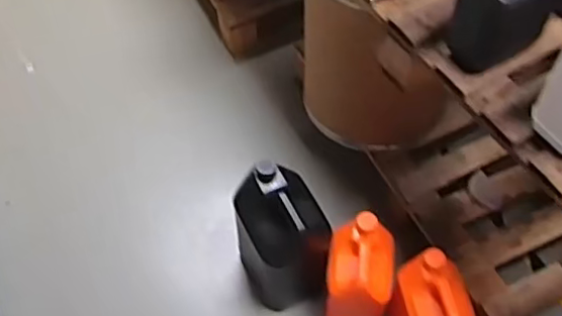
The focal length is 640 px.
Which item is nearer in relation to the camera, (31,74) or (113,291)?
(113,291)

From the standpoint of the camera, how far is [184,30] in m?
2.19

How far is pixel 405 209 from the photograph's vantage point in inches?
63.81

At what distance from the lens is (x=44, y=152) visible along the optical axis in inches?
75.35

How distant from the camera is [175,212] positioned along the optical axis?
1.80 m

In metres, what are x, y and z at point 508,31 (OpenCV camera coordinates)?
(0.363, -0.200, 1.038)

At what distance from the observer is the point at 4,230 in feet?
5.58

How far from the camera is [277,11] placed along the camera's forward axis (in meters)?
2.02

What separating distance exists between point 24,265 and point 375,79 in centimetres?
102.2

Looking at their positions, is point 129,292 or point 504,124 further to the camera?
point 129,292

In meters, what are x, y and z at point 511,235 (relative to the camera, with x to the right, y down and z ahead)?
(0.556, 0.188, 1.536)

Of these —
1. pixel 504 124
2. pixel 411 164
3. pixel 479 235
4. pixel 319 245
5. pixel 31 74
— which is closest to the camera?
pixel 504 124

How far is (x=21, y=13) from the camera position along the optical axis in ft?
7.22

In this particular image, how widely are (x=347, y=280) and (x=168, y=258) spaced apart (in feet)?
1.97

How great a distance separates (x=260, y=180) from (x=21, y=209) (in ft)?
2.51

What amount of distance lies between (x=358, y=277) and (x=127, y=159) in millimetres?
887

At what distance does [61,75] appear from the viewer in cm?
205.3

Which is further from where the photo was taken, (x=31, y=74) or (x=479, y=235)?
(x=31, y=74)

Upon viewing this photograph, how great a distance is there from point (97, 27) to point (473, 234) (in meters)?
1.39

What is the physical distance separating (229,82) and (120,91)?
348mm

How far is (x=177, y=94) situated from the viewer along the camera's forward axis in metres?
2.03

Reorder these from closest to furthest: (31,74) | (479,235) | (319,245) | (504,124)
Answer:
(504,124), (319,245), (479,235), (31,74)

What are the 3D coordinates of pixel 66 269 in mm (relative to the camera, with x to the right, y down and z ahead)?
(-576, 298, 1681)
